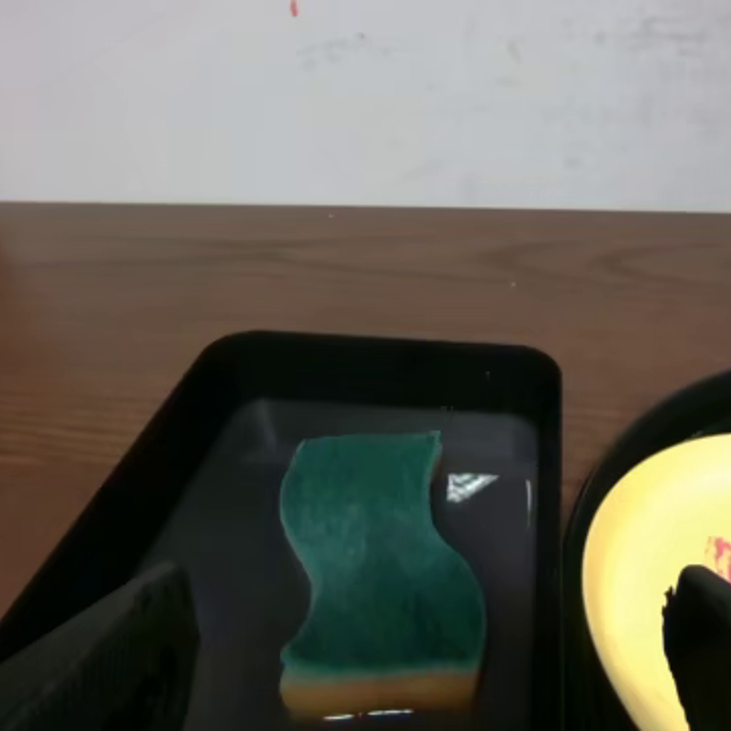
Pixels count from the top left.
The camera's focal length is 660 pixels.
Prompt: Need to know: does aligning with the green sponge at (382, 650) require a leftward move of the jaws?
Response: Yep.

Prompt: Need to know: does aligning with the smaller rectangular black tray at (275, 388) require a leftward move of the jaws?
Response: Yep.

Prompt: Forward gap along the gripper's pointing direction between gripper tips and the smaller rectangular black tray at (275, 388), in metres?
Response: 0.26 metres.

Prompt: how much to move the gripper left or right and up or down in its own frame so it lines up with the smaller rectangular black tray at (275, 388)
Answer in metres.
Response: Left: 0.09 metres, down: 0.10 metres.

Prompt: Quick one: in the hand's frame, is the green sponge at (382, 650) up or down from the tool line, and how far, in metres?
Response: Down: 0.11 metres.

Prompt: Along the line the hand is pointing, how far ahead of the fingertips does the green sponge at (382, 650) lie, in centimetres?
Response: 8 centimetres.

